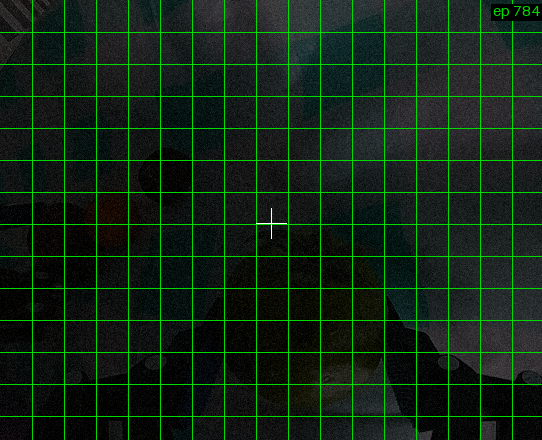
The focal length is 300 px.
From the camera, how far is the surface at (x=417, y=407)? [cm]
5.7
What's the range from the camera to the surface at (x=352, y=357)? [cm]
7.7
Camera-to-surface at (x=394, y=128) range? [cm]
11.5
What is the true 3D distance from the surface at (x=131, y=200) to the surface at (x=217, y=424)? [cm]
15.5
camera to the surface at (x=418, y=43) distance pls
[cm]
10.6
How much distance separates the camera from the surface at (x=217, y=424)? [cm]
12.3
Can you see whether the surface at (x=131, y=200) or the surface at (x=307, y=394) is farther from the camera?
surface at (x=131, y=200)
